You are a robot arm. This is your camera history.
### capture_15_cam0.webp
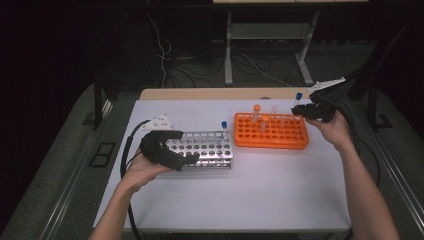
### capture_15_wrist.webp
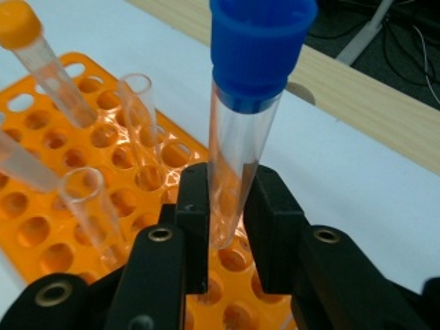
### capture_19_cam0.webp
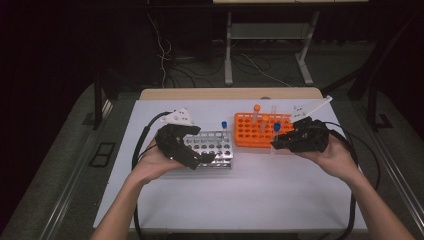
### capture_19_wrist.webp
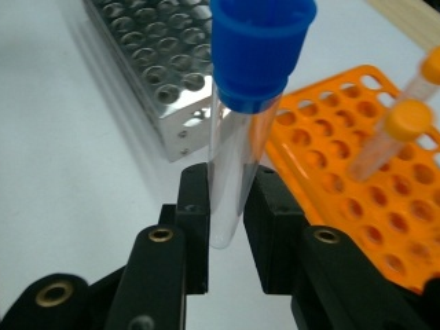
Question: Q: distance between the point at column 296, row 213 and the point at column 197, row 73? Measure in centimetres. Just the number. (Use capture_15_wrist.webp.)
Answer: 24.5

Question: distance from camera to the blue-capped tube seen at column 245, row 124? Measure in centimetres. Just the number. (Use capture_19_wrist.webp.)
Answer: 5.4

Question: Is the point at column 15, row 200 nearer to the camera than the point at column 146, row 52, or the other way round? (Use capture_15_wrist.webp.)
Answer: point at column 15, row 200

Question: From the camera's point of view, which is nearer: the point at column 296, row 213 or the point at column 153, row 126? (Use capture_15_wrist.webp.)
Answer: point at column 296, row 213

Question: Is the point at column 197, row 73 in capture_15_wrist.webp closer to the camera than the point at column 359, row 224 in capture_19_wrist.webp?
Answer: no

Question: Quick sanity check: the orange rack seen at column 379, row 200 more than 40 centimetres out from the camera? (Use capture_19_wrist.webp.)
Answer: no

